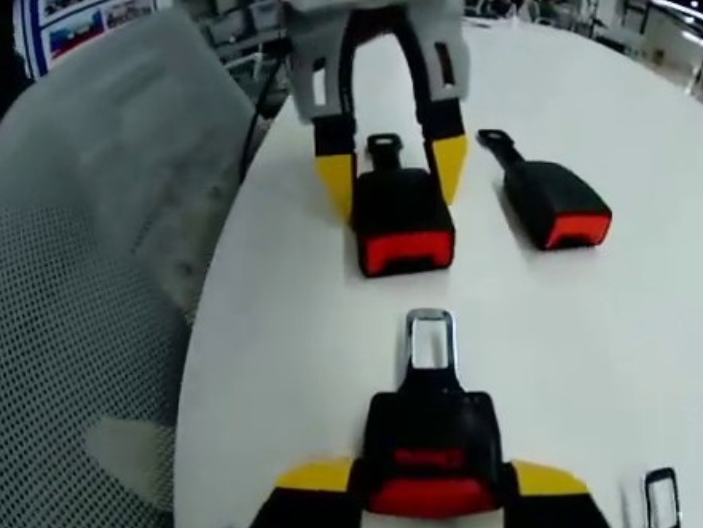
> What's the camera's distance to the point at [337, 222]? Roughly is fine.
22 centimeters.
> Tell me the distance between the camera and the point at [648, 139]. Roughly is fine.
29 centimeters.
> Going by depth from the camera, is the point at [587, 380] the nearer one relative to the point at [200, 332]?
Yes.
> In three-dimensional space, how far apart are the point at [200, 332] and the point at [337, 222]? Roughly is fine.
11 centimeters.
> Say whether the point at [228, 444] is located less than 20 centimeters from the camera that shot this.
Yes.
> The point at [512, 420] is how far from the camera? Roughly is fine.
12 centimeters.
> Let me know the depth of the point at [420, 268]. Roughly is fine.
17 centimeters.
